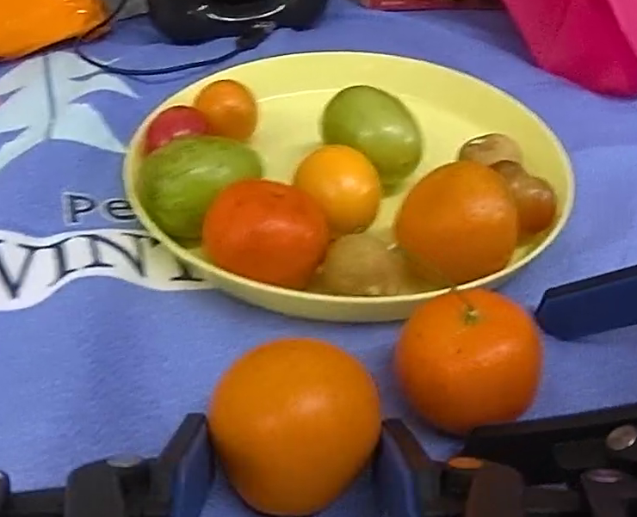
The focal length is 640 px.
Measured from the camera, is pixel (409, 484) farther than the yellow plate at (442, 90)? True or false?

False.

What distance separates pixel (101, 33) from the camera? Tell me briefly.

Somewhere near 39.7 cm.

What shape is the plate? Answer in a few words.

Round, with a raised rim

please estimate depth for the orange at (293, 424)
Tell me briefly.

Estimated at 13.2 cm.

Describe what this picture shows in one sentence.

A gripper holds an orange fruit over a blue cloth, next to another orange fruit and a yellow plate of green, red, orange and brownish fruits.

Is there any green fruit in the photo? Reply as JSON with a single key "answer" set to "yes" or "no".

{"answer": "yes"}

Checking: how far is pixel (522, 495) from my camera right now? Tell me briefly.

Depth: 9.3 cm.

